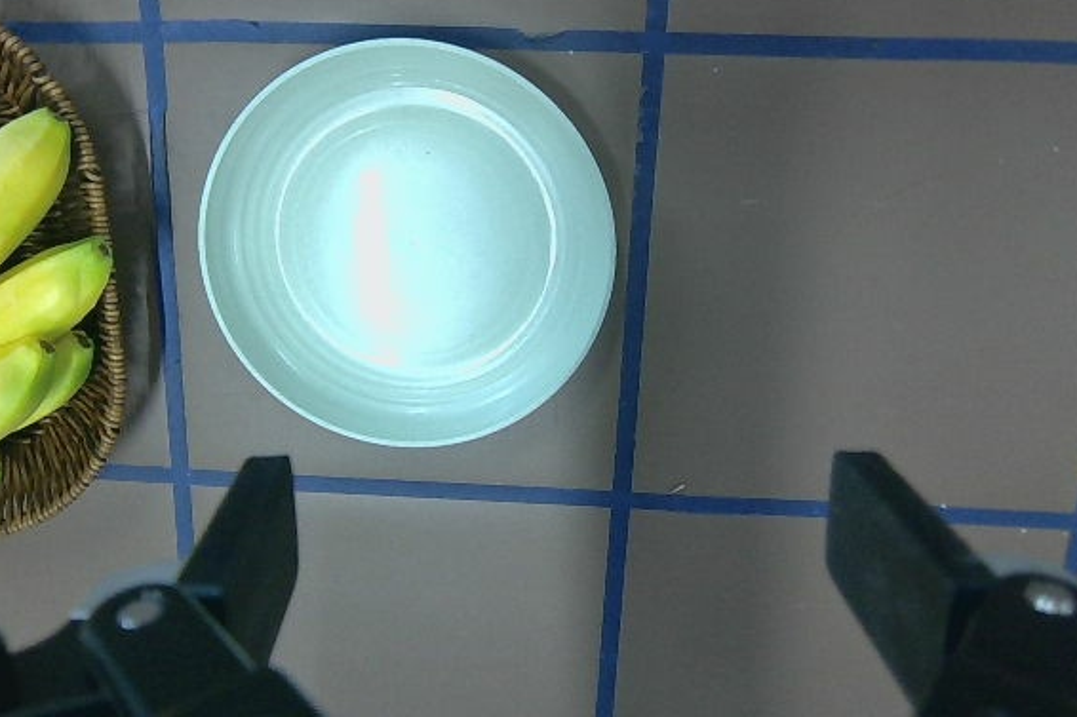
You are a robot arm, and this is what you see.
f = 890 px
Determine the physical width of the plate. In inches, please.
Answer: 7.7 inches
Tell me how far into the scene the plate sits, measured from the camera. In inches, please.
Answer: 17.2 inches
